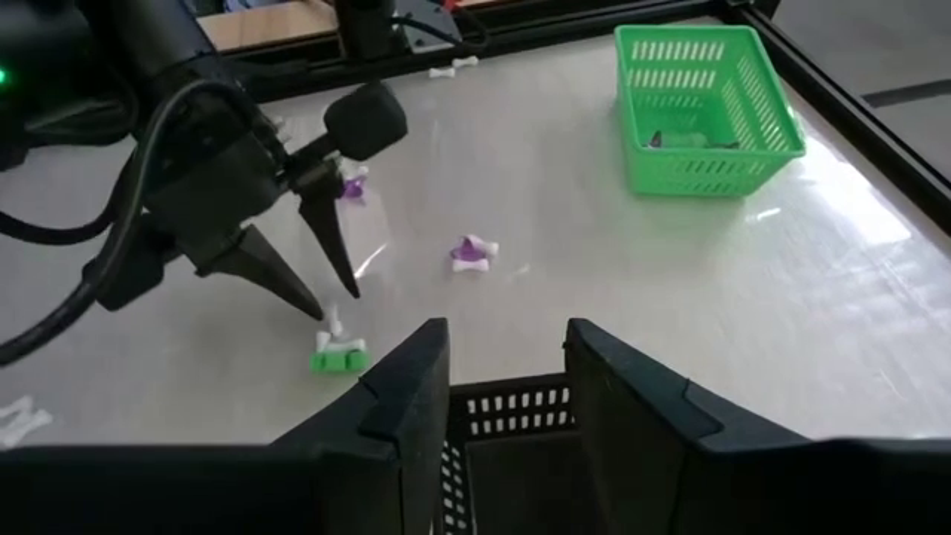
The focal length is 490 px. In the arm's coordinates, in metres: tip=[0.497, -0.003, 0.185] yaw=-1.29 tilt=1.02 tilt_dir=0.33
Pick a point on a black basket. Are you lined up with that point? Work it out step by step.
Black basket: at (516, 476)
Going straight down, the gripper lands at: (520, 509)
Gap right in the image: about -0.002 m
Gap up in the image: about 0.016 m
Image right, in the arm's axes = (cos(yaw), sin(yaw)) = (cos(-1.29), sin(-1.29)) = (0.277, -0.961)
Image up, in the arm's axes = (-sin(yaw), cos(yaw)) = (0.961, 0.277)
Move = gap right * image right + gap up * image up = -0.002 * (0.277, -0.961) + 0.016 * (0.961, 0.277) = (0.015, 0.006) m
Goal = tip + move = (0.497, -0.003) + (0.015, 0.006) = (0.512, 0.003) m
Length of the move = sqrt(0.015^2 + 0.006^2) = 0.016 m
Lined up (within 0.02 m)? 0.016 < 0.02, so yes
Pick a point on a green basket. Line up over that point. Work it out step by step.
Green basket: at (702, 95)
Going straight down, the gripper lands at: (520, 509)
Gap right in the image: about 0.178 m
Gap up in the image: about 0.326 m
Image right, in the arm's axes = (cos(yaw), sin(yaw)) = (cos(-1.29), sin(-1.29)) = (0.277, -0.961)
Image up, in the arm's axes = (-sin(yaw), cos(yaw)) = (0.961, 0.277)
Move = gap right * image right + gap up * image up = 0.178 * (0.277, -0.961) + 0.326 * (0.961, 0.277) = (0.363, -0.081) m
Goal = tip + move = (0.497, -0.003) + (0.363, -0.081) = (0.860, -0.084) m
Length of the move = sqrt(0.363^2 + (-0.081)^2) = 0.372 m
Already lined up (within 0.02 m)? 0.372 >= 0.02, so no
